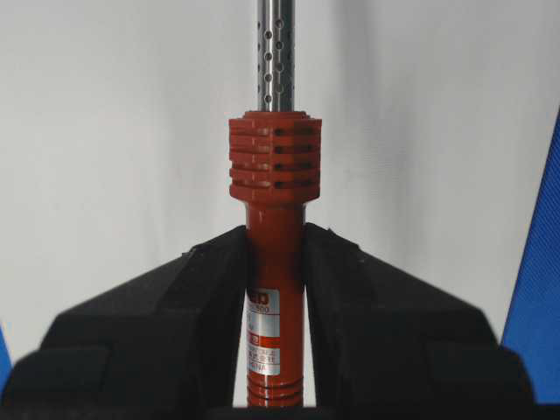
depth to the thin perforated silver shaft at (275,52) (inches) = 5.8
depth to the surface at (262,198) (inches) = 5.8
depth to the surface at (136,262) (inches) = 9.1
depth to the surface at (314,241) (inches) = 5.5
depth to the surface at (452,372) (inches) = 2.9
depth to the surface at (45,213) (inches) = 8.5
